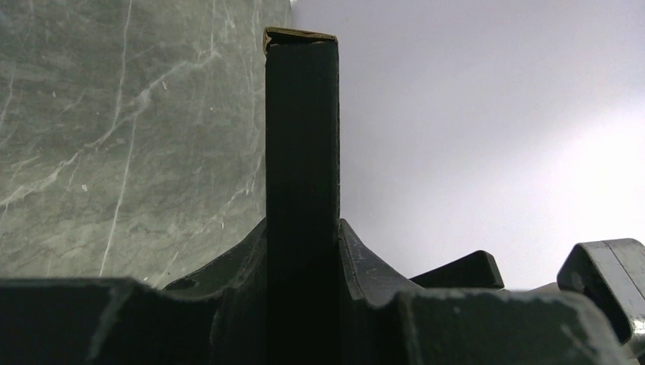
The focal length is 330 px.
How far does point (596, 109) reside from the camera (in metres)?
0.549

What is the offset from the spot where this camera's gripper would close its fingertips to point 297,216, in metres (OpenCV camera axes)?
(-0.002, -0.007, -0.040)

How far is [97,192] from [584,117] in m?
0.710

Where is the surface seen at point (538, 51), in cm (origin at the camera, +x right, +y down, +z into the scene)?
(38.1, -23.4, 57.0)

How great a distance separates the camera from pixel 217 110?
43.8 centimetres

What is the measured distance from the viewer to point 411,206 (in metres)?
0.667

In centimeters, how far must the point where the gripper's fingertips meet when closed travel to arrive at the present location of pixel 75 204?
22.6

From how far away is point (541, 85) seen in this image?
0.573 m

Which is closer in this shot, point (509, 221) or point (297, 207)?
point (297, 207)

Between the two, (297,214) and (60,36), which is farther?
(60,36)

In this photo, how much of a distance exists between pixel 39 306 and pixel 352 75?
2.300 feet

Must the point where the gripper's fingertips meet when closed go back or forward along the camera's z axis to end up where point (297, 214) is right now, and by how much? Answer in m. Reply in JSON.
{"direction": "back", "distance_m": 0.040}

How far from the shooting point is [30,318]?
0.032 meters

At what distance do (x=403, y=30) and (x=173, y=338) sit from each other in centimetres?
70.4

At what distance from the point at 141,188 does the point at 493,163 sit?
577 millimetres

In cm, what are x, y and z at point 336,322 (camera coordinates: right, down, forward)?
(0.5, 4.5, 10.8)

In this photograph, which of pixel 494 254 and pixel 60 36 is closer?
pixel 60 36

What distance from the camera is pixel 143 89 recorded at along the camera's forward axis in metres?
0.330

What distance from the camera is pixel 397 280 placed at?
0.260ft

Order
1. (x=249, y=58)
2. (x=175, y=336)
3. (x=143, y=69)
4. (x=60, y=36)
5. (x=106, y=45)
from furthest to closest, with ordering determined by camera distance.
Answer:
(x=249, y=58)
(x=143, y=69)
(x=106, y=45)
(x=60, y=36)
(x=175, y=336)

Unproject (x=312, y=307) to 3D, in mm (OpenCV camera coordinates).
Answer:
(-3, 41, 108)

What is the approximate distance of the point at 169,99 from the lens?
36.2 cm

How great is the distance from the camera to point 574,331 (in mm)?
31

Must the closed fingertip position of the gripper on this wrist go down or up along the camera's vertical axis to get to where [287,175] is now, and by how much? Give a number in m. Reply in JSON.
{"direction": "up", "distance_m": 0.021}

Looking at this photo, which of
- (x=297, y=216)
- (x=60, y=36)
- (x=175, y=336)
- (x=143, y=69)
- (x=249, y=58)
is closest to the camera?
(x=175, y=336)

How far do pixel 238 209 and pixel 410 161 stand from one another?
36.0cm

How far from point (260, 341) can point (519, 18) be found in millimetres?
694
